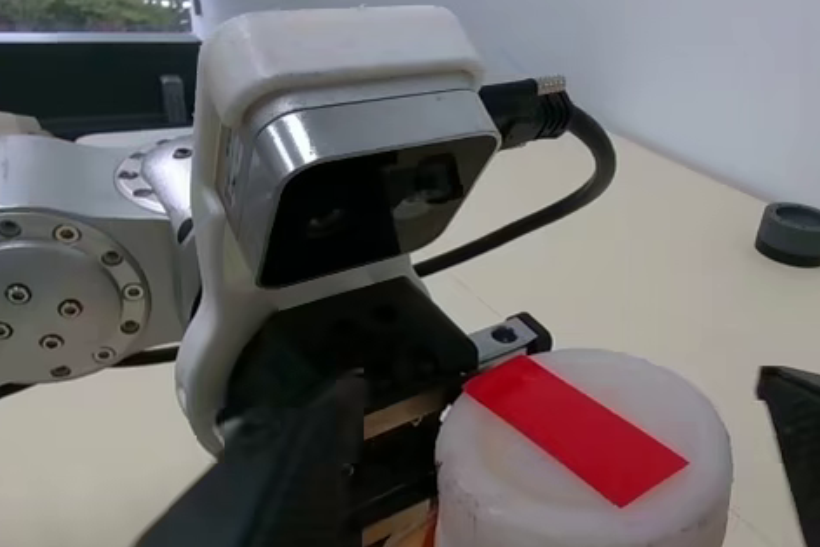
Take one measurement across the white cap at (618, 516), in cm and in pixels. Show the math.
Actual size ≈ 4.1 cm
Edge pixels: (439, 516), (725, 516)
Size in the image = 725 - 439 = 286 px
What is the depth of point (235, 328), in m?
0.154
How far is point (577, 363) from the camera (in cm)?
12.6
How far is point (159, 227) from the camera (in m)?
0.186
